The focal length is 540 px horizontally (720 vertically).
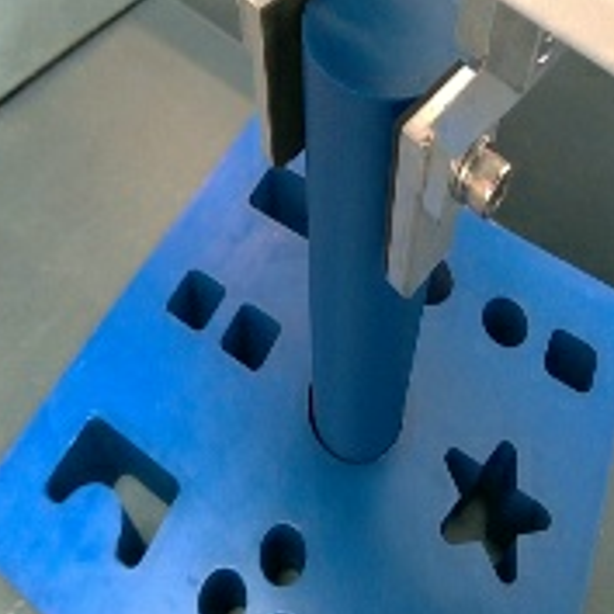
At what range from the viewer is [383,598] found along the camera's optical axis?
20.9cm

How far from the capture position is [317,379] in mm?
209

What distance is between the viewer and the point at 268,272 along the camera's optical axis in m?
0.277

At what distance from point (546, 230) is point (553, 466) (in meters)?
0.146

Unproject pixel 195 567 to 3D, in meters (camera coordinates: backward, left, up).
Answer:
(-0.215, 0.043, -0.077)

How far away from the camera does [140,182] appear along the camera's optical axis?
14.67 inches

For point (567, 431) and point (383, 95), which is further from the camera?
point (567, 431)

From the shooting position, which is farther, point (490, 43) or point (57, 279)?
point (57, 279)

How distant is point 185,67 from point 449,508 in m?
0.326

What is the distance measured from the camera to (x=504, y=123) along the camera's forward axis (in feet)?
1.082

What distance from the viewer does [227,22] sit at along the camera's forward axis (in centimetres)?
44.0

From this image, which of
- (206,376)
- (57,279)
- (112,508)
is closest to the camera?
(112,508)

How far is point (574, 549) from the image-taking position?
0.708 ft

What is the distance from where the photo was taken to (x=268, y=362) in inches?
10.03

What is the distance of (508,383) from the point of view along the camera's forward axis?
249 mm

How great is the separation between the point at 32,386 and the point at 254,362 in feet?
0.411

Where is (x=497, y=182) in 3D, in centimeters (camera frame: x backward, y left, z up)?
(-10.3, -3.7, 1.8)

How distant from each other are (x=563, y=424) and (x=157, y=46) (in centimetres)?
36.6

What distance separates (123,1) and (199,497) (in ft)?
1.164

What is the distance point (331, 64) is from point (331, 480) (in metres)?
0.146

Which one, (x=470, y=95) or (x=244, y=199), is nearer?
(x=470, y=95)

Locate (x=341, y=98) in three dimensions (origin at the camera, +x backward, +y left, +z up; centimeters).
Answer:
(-11.8, -0.8, 3.4)

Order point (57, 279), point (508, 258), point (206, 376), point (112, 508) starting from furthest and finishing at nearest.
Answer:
point (57, 279), point (508, 258), point (206, 376), point (112, 508)
